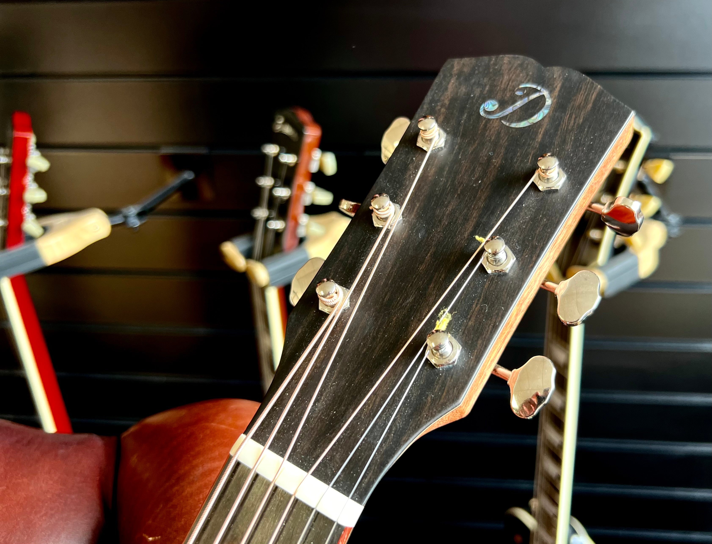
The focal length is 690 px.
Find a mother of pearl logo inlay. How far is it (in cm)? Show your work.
Pixel: (518, 105)
Edges: (481, 114), (550, 99)
Span in pixels = sqrt((550 - 481)**2 + (114 - 99)**2) = 71 px
True span ~ 2.4 cm
Distance = focal length * true span / span in pixels = 690 * 2.4 / 71 = 23.3 cm
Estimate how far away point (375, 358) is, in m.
0.22
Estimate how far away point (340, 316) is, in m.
0.23
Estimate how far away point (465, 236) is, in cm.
22.5
